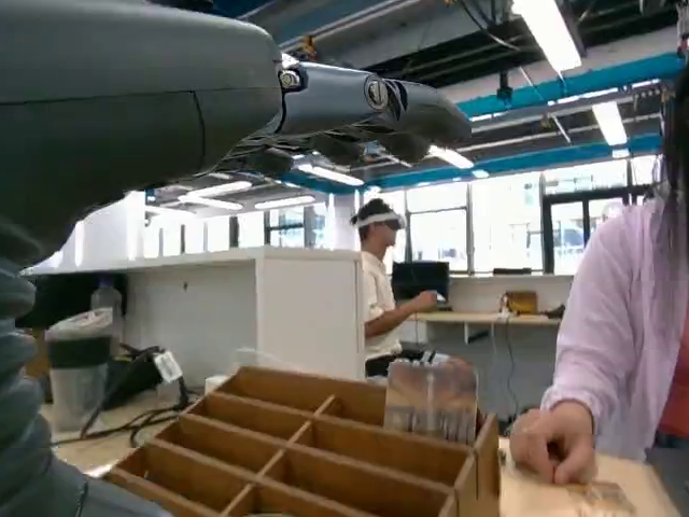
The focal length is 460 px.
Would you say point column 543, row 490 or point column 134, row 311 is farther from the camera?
point column 134, row 311
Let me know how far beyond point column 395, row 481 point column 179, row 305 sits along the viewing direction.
75.9 cm
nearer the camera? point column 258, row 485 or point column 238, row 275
point column 258, row 485
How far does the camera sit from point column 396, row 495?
21.4 cm
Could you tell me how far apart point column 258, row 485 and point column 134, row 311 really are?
98.4 cm
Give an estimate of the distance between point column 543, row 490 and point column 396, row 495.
28.9 cm
